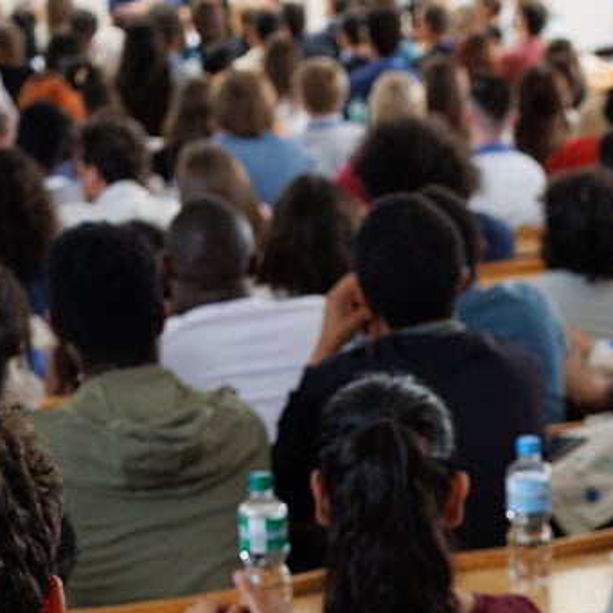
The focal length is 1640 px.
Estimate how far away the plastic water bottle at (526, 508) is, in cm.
302.0
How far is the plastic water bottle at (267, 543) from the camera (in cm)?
291.8
